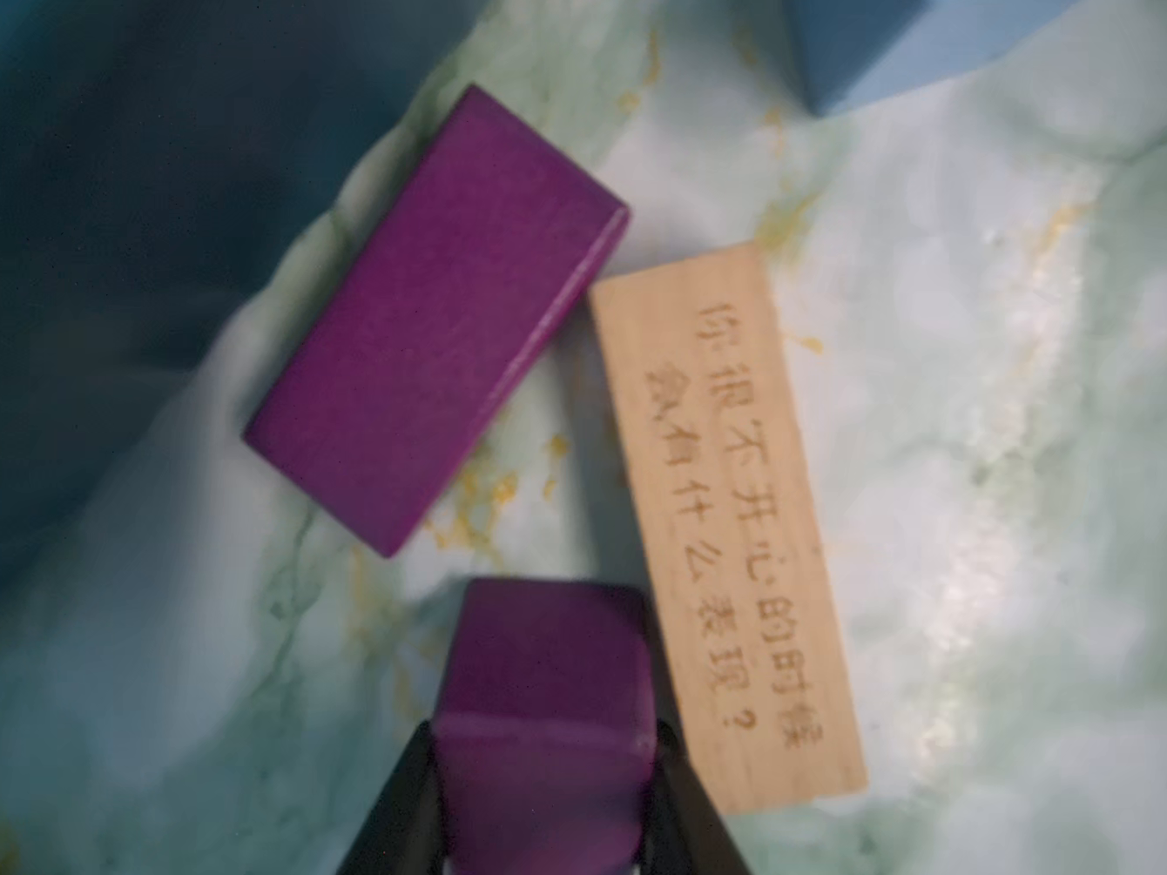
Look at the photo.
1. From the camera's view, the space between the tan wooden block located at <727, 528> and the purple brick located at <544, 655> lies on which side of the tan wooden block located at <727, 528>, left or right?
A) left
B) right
A
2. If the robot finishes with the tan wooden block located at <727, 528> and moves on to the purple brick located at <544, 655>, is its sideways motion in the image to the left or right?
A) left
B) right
A
